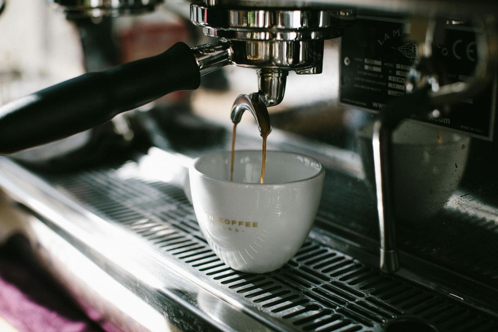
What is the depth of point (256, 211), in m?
0.662
